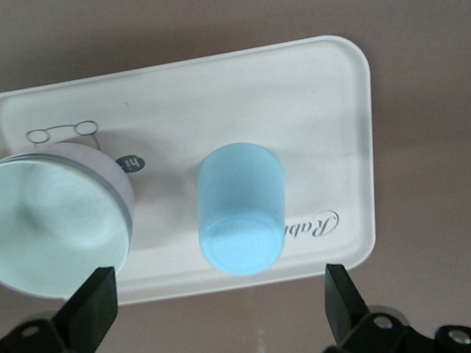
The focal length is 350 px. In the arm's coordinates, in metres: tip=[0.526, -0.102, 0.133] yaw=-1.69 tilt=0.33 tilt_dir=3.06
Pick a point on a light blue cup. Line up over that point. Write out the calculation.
Light blue cup: pixel (240, 180)
Where the gripper would land: (228, 169)
Error right in the picture ≈ 0.009 m
Error up in the picture ≈ -0.003 m
Picture right, in the arm's axes = (cos(yaw), sin(yaw)) = (cos(-1.69), sin(-1.69)) = (-0.119, -0.993)
Picture up, in the arm's axes = (-sin(yaw), cos(yaw)) = (0.993, -0.119)
Move = error right · picture right + error up · picture up = 0.009 · (-0.119, -0.993) + (-0.003) · (0.993, -0.119) = (-0.004, -0.009) m
Target = tip + move = (0.526, -0.102) + (-0.004, -0.009) = (0.522, -0.111) m
Distance to move = √((-0.004)² + (-0.009)²) = 0.010 m
Lined up before moving (within 0.02 m)? 0.010 < 0.02, so yes
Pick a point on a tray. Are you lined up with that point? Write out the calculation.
Tray: pixel (295, 98)
Where the gripper would land: (228, 169)
Error right in the picture ≈ 0.054 m
Error up in the picture ≈ 0.039 m
Picture right, in the arm's axes = (cos(yaw), sin(yaw)) = (cos(-1.69), sin(-1.69)) = (-0.119, -0.993)
Picture up, in the arm's axes = (-sin(yaw), cos(yaw)) = (0.993, -0.119)
Move = error right · picture right + error up · picture up = 0.054 · (-0.119, -0.993) + 0.039 · (0.993, -0.119) = (0.032, -0.058) m
Target = tip + move = (0.526, -0.102) + (0.032, -0.058) = (0.558, -0.160) m
Distance to move = √(0.032² + (-0.058)²) = 0.066 m
Lined up (within 0.02 m)? 0.066 ≥ 0.02, so no
